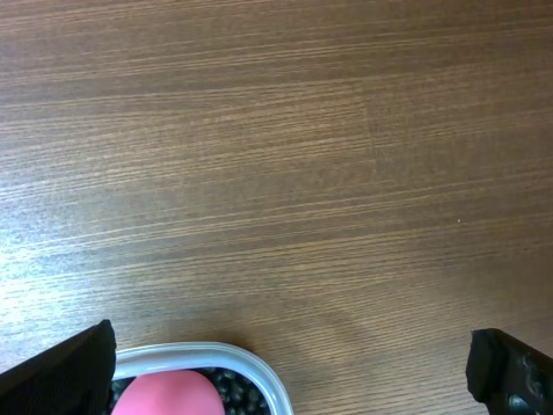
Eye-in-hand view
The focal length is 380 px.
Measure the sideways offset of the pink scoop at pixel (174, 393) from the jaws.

0.067 metres left

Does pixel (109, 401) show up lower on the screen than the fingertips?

yes

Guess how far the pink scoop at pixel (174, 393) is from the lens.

0.202 metres

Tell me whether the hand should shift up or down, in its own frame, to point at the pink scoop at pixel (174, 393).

down

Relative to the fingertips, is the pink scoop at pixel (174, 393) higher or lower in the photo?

lower

